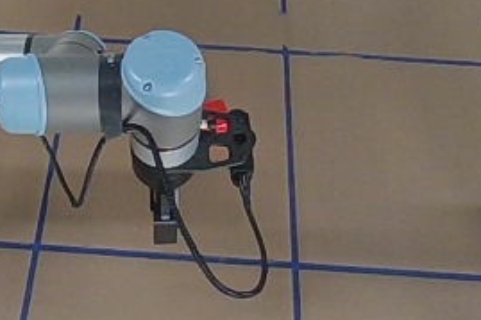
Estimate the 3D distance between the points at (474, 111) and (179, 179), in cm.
69.1
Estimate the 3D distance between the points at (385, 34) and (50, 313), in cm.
78.4
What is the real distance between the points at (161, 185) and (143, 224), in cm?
34.1
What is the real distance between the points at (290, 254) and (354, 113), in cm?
29.1
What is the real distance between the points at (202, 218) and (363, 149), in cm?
30.6
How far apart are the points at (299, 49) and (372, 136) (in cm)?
21.5
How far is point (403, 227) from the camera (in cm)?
104.3
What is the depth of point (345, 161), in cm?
111.1
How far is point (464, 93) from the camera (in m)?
1.19
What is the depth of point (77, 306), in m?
0.97
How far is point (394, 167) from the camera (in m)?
1.10
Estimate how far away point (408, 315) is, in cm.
96.7
